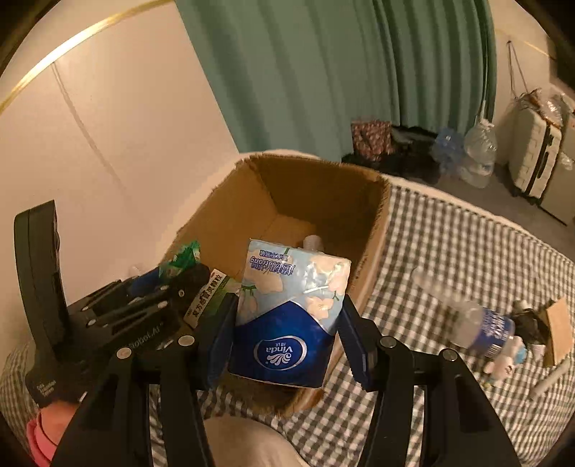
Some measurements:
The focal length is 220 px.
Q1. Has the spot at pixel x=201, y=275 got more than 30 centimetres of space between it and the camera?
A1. no

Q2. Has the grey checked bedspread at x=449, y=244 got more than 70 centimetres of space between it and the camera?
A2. no

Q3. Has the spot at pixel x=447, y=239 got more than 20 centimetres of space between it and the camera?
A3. yes

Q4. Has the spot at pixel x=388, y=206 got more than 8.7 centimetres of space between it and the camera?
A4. yes

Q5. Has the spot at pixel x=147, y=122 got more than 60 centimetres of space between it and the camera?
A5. no

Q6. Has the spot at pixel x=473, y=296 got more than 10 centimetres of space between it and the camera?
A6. yes

